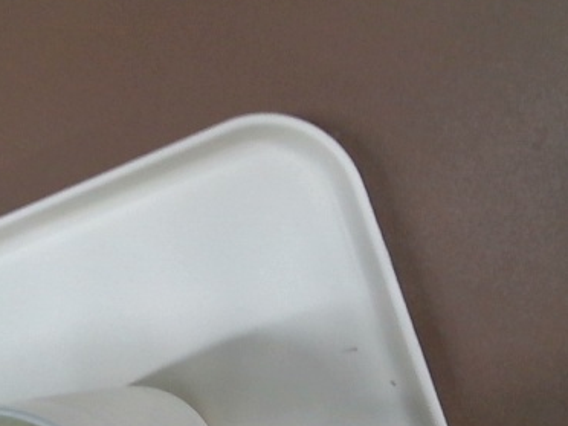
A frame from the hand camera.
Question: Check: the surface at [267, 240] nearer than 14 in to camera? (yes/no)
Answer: yes

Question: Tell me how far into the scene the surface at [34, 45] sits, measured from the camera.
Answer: 8.8 in

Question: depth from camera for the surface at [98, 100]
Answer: 8.5 in

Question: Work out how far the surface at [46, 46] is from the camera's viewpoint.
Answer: 8.7 in

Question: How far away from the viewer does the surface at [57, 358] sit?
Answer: 8.1 in

